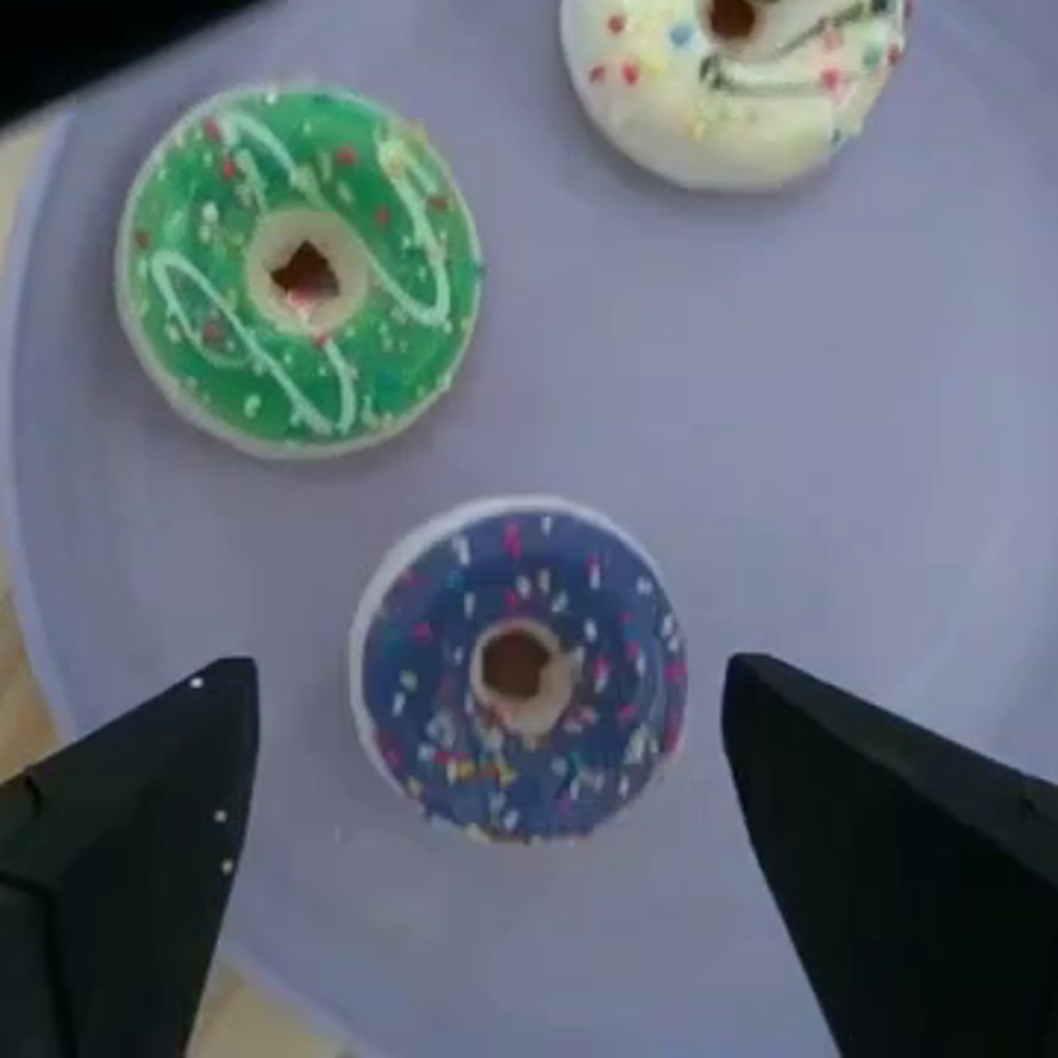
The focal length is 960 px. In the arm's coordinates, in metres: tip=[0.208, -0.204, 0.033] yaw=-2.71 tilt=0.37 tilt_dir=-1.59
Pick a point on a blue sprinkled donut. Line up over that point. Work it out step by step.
Blue sprinkled donut: pixel (518, 650)
Going straight down, the gripper lands at: (455, 672)
Error right in the image: about 0.010 m
Error up in the image: about 0.003 m
Image right, in the arm's axes = (cos(yaw), sin(yaw)) = (cos(-2.71), sin(-2.71)) = (-0.908, -0.418)
Image up, in the arm's axes = (-sin(yaw), cos(yaw)) = (0.418, -0.908)
Move = error right * image right + error up * image up = 0.010 * (-0.908, -0.418) + 0.003 * (0.418, -0.908) = (-0.008, -0.007) m
Target = tip + move = (0.208, -0.204) + (-0.008, -0.007) = (0.200, -0.211) m
Distance to move = sqrt((-0.008)^2 + (-0.007)^2) = 0.011 m
Lined up already (within 0.02 m)? 0.011 < 0.02, so yes
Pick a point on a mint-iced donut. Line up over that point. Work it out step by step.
Mint-iced donut: pixel (298, 239)
Going straight down, the gripper lands at: (455, 672)
Error right in the image: about -0.022 m
Error up in the image: about 0.058 m
Image right, in the arm's axes = (cos(yaw), sin(yaw)) = (cos(-2.71), sin(-2.71)) = (-0.908, -0.418)
Image up, in the arm's axes = (-sin(yaw), cos(yaw)) = (0.418, -0.908)
Move = error right * image right + error up * image up = -0.022 * (-0.908, -0.418) + 0.058 * (0.418, -0.908) = (0.044, -0.043) m
Target = tip + move = (0.208, -0.204) + (0.044, -0.043) = (0.252, -0.247) m
Distance to move = sqrt(0.044^2 + (-0.043)^2) = 0.062 m
Lined up already (within 0.02 m)? 0.062 >= 0.02, so no
